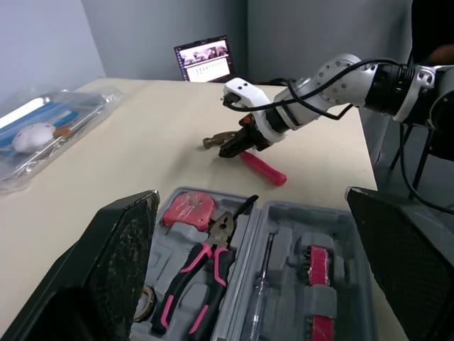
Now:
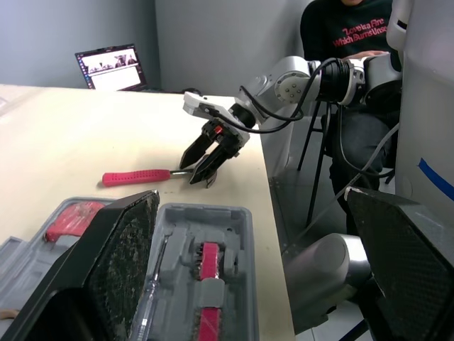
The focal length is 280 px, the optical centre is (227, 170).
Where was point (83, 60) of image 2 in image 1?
[180, 53]
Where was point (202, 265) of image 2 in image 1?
[311, 270]
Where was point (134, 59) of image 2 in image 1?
[225, 50]
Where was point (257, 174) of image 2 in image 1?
[363, 177]
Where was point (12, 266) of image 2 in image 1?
hidden
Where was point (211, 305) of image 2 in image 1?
[323, 314]
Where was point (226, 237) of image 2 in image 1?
[335, 243]
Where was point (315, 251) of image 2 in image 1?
hidden
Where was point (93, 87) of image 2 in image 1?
[187, 79]
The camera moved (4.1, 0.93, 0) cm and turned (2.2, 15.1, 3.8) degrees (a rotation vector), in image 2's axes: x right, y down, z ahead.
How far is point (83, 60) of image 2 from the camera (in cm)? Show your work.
Same point in image 1: (180, 53)
Lens distortion: small
Corrected for the turn = (180, 53) rotated by (-2.2, -15.1, -3.8) degrees = (92, 62)
Disparity in x = 92 - 83 = 9 px, too small to triangulate
Depth by eye: about 101.4 cm
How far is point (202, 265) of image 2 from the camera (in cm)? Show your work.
Same point in image 1: (311, 270)
Lens distortion: small
Corrected for the turn = (311, 270) rotated by (-2.2, -15.1, -3.8) degrees = (242, 274)
Disparity in x = 242 - 202 = 40 px
Pixels from centre = 242 - 227 = 15 px
Depth = (focal length * move right - pixels from centre * move ahead) / disparity = (280 * 4.1 - 15 * 0) / 40 = (1148 - 0) / 40 = 1148 / 40 = 28.7 cm
